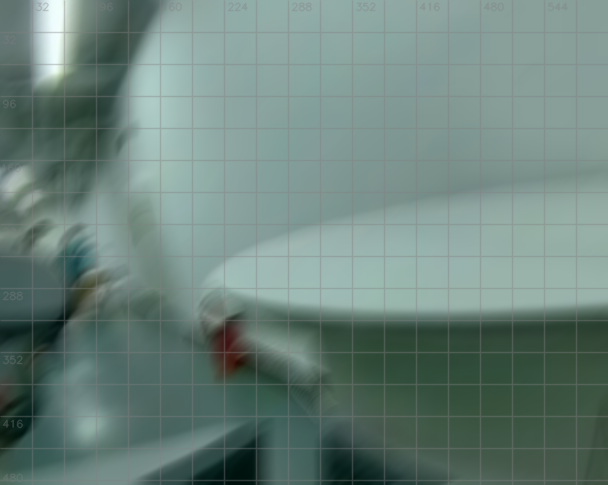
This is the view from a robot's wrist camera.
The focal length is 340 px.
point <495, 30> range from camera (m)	0.6
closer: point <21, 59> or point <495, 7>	point <495, 7>
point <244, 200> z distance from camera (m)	1.5
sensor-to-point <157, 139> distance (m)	2.2
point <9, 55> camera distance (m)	2.1
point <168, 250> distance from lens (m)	2.6
